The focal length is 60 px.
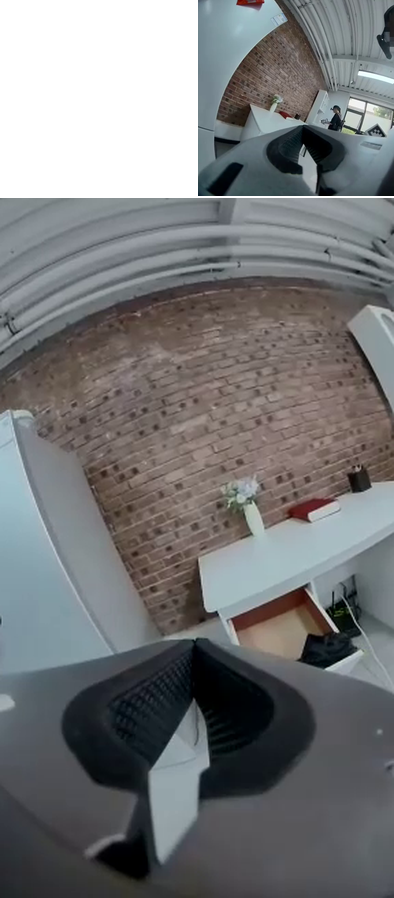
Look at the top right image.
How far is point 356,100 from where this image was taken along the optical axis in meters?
2.575

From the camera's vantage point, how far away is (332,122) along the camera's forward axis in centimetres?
171.1

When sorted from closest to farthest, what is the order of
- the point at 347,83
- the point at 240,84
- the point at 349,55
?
the point at 240,84 → the point at 349,55 → the point at 347,83

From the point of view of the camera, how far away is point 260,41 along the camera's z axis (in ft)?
2.229

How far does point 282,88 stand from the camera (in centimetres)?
120.7

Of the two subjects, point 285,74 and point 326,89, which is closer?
point 285,74

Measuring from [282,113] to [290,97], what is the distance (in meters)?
0.397

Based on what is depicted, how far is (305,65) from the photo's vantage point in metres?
1.467

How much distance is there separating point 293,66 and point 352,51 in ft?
5.650

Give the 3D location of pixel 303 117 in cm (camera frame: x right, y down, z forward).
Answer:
(23.9, 63.8, 207.0)

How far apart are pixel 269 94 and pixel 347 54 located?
90.54 inches

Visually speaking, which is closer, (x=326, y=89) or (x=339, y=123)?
(x=339, y=123)

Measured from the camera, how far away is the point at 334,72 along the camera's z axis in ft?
6.082

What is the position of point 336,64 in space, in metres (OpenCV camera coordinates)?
(1.469, -1.215, 1.920)

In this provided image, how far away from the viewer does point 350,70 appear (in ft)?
5.860

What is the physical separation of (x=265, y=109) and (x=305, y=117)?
58.05 inches

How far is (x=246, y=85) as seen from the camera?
30.29 inches

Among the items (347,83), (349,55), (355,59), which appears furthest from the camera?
(347,83)

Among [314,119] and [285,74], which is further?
[314,119]

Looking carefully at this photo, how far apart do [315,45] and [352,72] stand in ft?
5.749

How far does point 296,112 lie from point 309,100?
608 millimetres

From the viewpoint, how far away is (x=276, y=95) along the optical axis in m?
1.033

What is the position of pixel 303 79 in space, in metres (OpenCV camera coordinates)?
(0.172, -0.461, 1.557)
